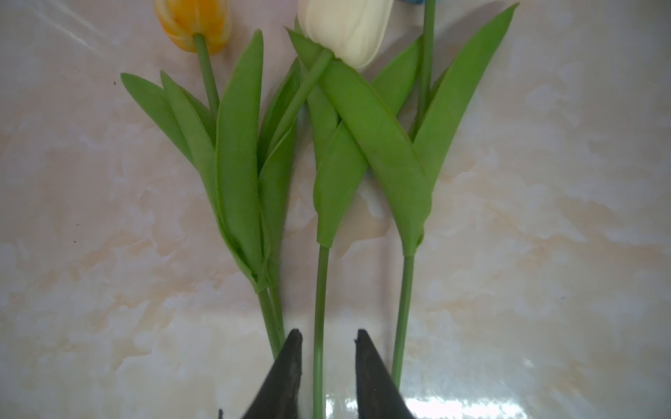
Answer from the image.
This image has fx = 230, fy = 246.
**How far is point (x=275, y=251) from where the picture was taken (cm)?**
~12.4 cm

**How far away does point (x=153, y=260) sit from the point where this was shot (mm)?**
~137 mm

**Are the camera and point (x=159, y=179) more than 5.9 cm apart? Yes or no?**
Yes

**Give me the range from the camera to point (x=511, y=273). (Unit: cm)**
~11.4 cm

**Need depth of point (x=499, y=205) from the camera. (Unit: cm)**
~11.5 cm

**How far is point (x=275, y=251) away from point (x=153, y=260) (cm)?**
~7.6 cm

